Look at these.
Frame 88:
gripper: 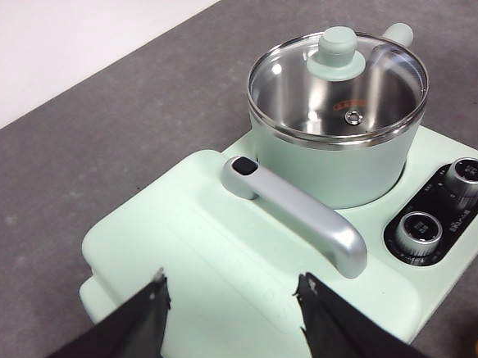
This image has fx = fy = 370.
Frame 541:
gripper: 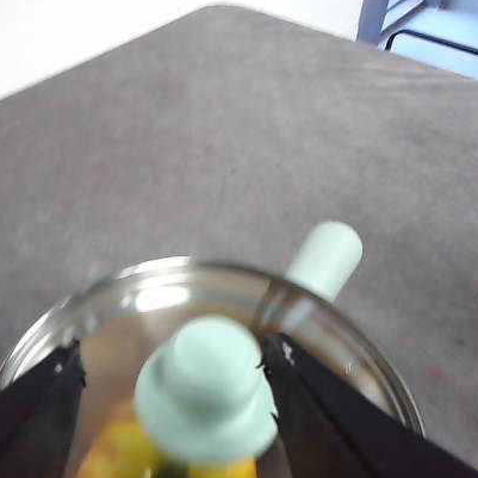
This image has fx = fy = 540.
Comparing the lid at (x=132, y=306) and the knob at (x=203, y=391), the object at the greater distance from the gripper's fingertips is the lid.
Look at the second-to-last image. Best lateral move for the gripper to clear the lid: left.
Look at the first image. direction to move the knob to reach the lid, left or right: left
